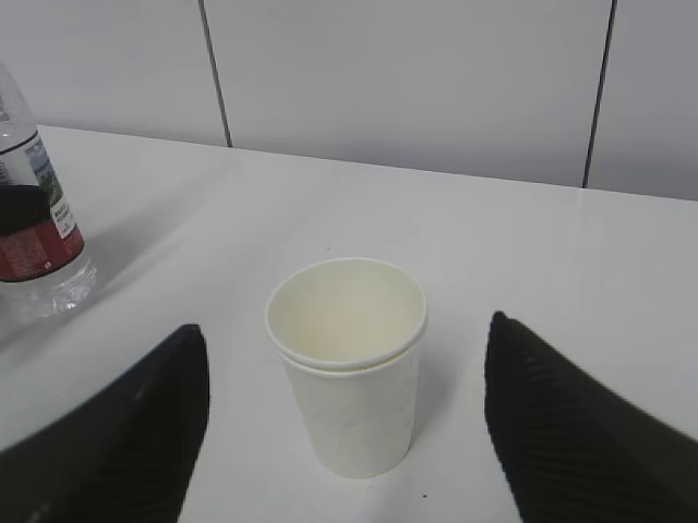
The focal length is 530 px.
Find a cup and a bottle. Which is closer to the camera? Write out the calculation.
Cup: at (347, 318), depth ~ 27.8 cm
Bottle: at (47, 267), depth ~ 38.5 cm
Depths: 27.8 < 38.5
Answer: cup
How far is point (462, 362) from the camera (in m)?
0.327
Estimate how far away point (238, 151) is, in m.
0.639
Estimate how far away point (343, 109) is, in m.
0.591
